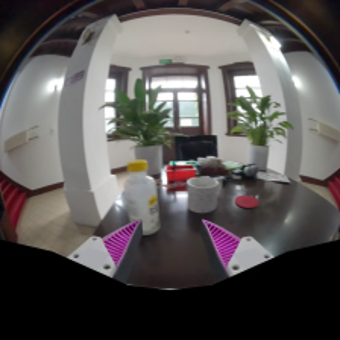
Comparing the white bottle near (143, 199) with the white cup near (202, 193), the nearer to the camera is the white bottle.
Comparing the dark round table near (183, 243) with the white pillar near (91, 121), the nearer to the camera is the dark round table.
Comparing the spot at (104, 137) with the spot at (69, 128), the nearer to the camera is the spot at (69, 128).
Comparing the spot at (114, 148) with the spot at (211, 272), the nearer to the camera is the spot at (211, 272).
